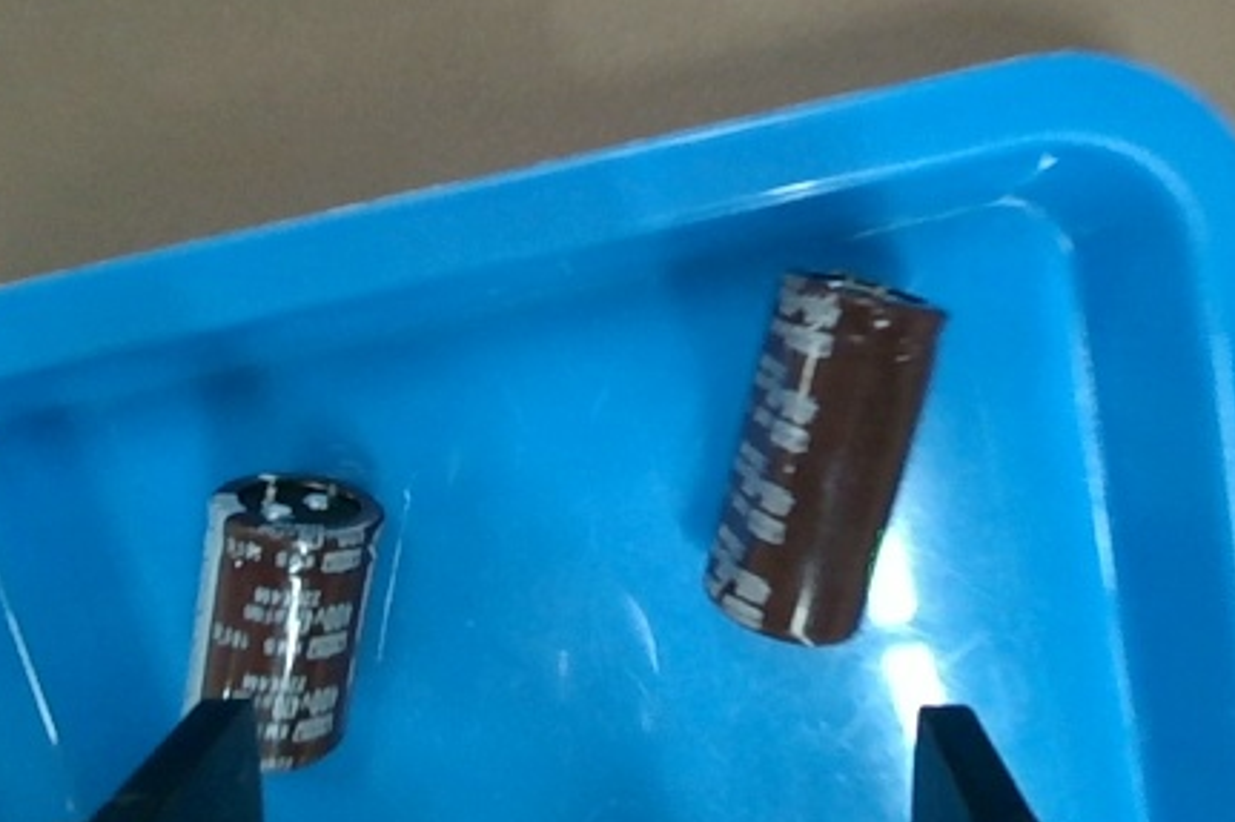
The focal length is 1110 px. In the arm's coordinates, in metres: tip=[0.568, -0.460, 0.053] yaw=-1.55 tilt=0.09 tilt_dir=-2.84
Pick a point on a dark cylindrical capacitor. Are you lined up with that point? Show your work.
Dark cylindrical capacitor: at (849, 347)
Spot straight below the gripper: (596, 611)
Gap right in the image ≈ 0.044 m
Gap up in the image ≈ 0.057 m
Image right, in the arm's axes = (cos(yaw), sin(yaw)) = (cos(-1.55), sin(-1.55)) = (0.021, -1.000)
Image up, in the arm's axes = (-sin(yaw), cos(yaw)) = (1.000, 0.021)
Move = gap right × image right + gap up × image up = 0.044 × (0.021, -1.000) + 0.057 × (1.000, 0.021) = (0.058, -0.043) m
New position = tip + move = (0.568, -0.460) + (0.058, -0.043) = (0.626, -0.503) m
Length of the move = √(0.058² + (-0.043)²) = 0.072 m
Lined up (within 0.02 m)? 0.072 ≥ 0.02, so no
